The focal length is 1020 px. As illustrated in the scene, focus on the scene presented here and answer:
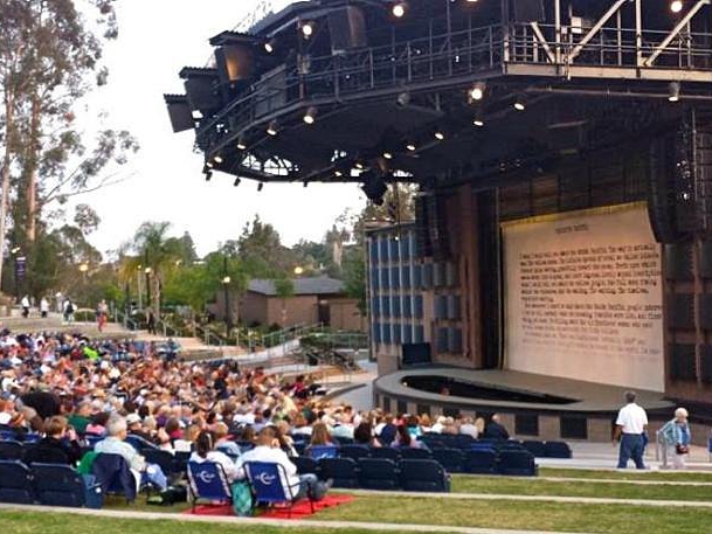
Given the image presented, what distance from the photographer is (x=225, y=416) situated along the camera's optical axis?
16741 mm

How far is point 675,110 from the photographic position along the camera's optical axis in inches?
880

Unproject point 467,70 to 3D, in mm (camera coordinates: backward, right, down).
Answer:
(-20915, 2275, -4024)

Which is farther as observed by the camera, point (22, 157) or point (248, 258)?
point (248, 258)

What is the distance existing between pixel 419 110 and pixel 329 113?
6.83 ft

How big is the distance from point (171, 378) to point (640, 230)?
12.5m

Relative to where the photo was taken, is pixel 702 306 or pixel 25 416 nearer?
pixel 25 416

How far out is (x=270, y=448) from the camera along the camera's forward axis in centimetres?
1032

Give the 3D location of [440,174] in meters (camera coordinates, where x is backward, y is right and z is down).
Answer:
(-34.65, 2.86, -3.13)

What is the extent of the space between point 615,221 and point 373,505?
18.1 m

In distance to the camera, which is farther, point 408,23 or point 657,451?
point 408,23

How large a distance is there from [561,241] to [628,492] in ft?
59.7

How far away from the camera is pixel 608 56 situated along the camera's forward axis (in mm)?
21922

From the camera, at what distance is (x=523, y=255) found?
3242 centimetres

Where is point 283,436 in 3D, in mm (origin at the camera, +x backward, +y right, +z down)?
(-12284, -872, 2039)

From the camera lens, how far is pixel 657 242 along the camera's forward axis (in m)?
23.3

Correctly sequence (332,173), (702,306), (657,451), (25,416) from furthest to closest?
(332,173) > (702,306) > (657,451) > (25,416)

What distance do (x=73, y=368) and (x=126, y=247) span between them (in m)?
41.1

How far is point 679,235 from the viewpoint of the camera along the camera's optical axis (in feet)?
73.3

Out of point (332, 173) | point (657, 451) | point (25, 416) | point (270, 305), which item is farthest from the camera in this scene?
point (270, 305)

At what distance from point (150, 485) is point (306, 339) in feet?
117

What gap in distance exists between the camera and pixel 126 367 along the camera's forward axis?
2955 centimetres

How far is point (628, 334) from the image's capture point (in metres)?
26.6
